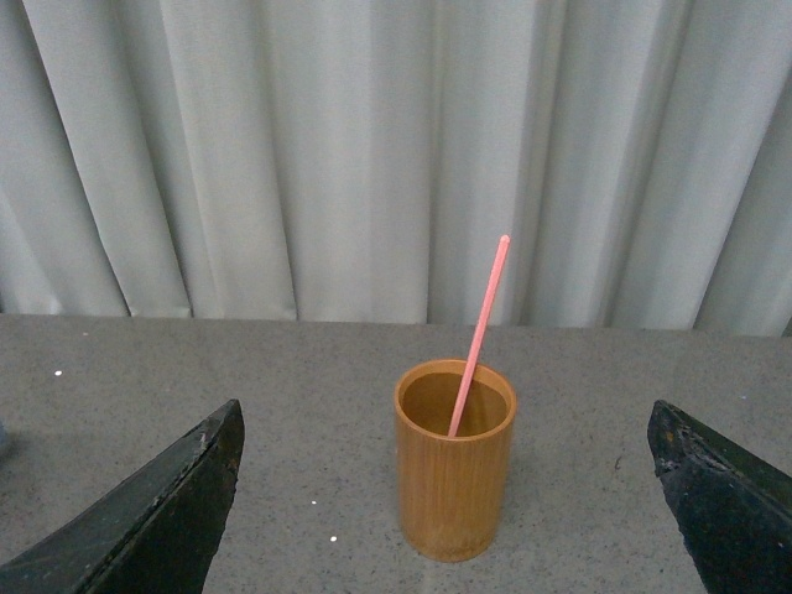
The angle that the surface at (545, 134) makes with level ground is 89 degrees.
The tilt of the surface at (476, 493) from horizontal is 90 degrees.
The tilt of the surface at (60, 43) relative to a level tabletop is 90 degrees.
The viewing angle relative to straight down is 60 degrees.
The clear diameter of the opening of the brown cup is 7.3cm.
